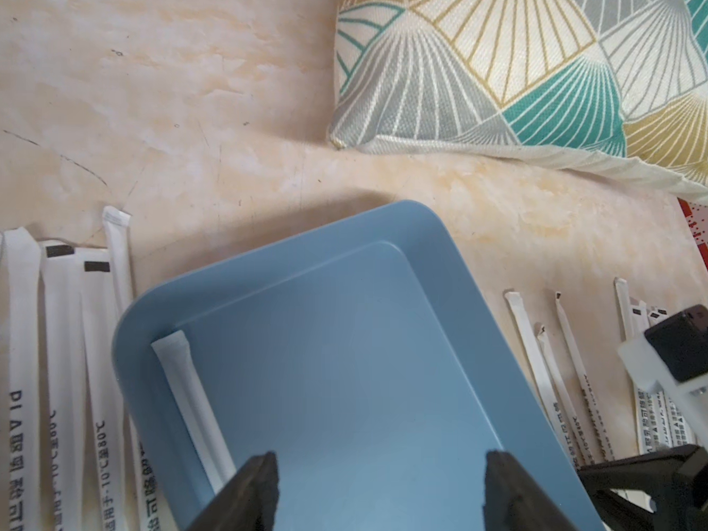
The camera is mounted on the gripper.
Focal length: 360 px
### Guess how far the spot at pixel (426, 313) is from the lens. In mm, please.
Approximately 247 mm

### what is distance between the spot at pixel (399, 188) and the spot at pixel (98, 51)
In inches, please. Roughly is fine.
Approximately 8 in

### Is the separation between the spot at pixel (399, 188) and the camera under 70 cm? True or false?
True

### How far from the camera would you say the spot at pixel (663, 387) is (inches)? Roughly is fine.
Approximately 8 in

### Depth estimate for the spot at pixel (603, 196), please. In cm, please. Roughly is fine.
Approximately 42 cm

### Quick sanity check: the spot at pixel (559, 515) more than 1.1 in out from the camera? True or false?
True

